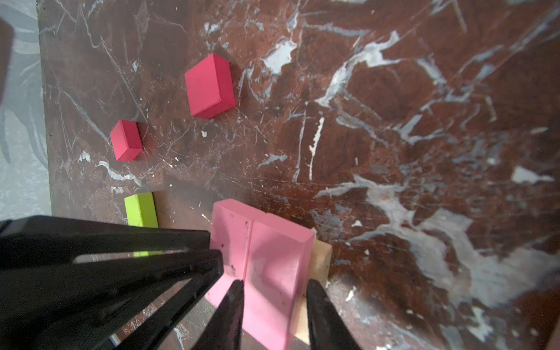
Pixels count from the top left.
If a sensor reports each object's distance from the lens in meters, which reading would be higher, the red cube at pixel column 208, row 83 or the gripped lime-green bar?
the gripped lime-green bar
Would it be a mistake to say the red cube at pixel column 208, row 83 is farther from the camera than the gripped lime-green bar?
yes
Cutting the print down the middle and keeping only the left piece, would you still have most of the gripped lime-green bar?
yes
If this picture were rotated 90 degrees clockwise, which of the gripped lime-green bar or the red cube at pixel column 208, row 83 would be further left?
the gripped lime-green bar
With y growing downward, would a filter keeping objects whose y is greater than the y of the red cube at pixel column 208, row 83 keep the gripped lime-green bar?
yes
